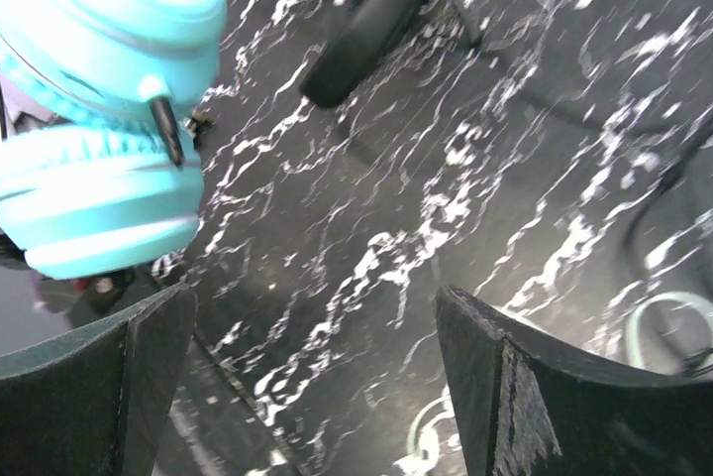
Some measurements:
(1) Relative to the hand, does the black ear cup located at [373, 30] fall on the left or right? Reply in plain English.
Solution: To grasp the black ear cup located at [373, 30], the jaws have to slide right.
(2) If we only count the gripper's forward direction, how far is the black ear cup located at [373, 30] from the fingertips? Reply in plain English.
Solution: The axial distance from the jaws to the black ear cup located at [373, 30] is 25.6 cm.
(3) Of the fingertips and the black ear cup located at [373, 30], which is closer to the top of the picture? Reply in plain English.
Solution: The black ear cup located at [373, 30] is nearer the top of the picture than the fingertips.
